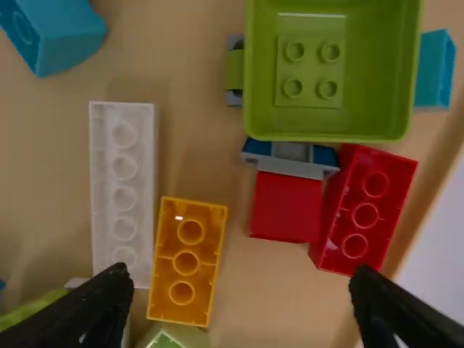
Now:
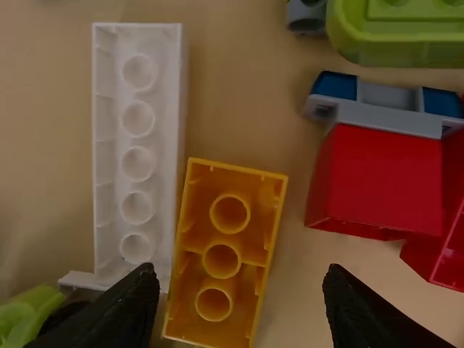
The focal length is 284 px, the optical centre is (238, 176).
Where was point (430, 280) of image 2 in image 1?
[318, 267]
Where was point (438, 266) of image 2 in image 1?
[323, 258]
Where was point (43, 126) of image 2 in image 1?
[45, 169]
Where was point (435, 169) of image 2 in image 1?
[317, 200]
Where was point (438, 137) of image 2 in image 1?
[321, 179]
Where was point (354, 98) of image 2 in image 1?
[270, 155]
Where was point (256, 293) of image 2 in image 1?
[210, 283]
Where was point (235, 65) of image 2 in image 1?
[192, 126]
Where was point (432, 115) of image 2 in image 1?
[317, 165]
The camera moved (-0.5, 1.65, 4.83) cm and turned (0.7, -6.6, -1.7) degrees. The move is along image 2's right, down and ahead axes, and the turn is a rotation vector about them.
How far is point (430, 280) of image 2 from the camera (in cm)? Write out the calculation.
Match in image 1: (318, 267)
Lens distortion: small
Without the rotation = (318, 267) rotated by (-0.7, 6.6, 1.7) degrees = (352, 278)
Shift in x = 352 - 430 = -78 px
Pixels from centre = 352 - 238 = 114 px
Depth = (focal length · move right - pixels from centre · move ahead) / shift = (284 · (-0.5) - 114 · 4.83) / (-78) = (-142 - 550.62) / (-78) = -692.62 / (-78) = 8.9 cm
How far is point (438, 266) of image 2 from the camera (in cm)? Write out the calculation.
Match in image 1: (323, 258)
Lens distortion: small
Without the rotation = (323, 258) rotated by (-0.7, 6.6, 1.7) degrees = (358, 268)
Shift in x = 358 - 438 = -80 px
Pixels from centre = 358 - 238 = 120 px
Depth = (focal length · move right - pixels from centre · move ahead) / shift = (284 · (-0.5) - 120 · 4.83) / (-80) = (-142 - 579.6) / (-80) = -721.6 / (-80) = 9.0 cm
